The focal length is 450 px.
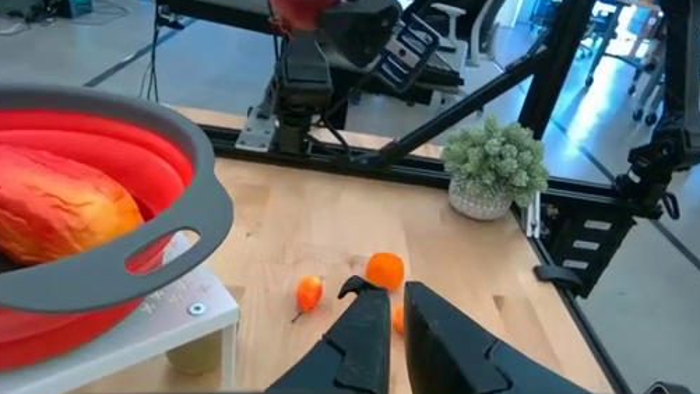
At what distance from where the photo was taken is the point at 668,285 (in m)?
2.142

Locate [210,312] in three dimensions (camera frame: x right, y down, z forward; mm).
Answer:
(-80, 66, 255)

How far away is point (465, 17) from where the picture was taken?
3.271 metres

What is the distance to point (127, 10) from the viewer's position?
15.931ft

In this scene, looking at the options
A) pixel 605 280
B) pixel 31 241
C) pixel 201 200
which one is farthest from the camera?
pixel 605 280

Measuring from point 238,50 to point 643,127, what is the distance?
12.398 ft

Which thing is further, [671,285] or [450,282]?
[671,285]

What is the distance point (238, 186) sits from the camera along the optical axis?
0.642 metres

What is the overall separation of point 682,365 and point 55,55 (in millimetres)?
4211

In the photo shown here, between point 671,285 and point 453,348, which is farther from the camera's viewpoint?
point 671,285

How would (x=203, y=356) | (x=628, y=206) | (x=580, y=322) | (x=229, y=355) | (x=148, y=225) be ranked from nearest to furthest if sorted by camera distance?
(x=148, y=225), (x=229, y=355), (x=203, y=356), (x=580, y=322), (x=628, y=206)

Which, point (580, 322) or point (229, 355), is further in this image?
point (580, 322)

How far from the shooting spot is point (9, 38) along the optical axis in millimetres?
3526

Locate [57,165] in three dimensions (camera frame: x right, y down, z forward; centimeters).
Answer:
(-16.3, -1.7, 25.1)

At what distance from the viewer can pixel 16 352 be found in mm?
189

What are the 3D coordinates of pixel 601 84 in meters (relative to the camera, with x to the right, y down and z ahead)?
(2.840, -1.268, 5.122)

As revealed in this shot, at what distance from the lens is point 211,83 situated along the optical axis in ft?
11.123

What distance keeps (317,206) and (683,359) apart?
183.9 cm

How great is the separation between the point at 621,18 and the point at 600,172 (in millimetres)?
2864

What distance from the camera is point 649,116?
13.471 ft

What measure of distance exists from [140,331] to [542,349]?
39.6 centimetres

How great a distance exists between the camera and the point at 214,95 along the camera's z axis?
10.444 ft

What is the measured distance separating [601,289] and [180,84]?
9.613 feet
